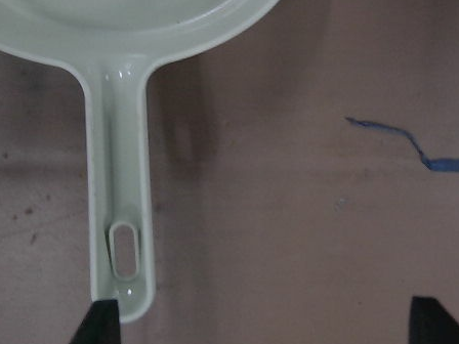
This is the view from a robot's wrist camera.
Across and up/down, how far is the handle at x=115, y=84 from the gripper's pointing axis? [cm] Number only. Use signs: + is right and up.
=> -6.8, 7.5
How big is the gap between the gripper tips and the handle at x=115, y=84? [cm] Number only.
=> 13.4
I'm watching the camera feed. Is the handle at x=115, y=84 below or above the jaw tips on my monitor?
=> above
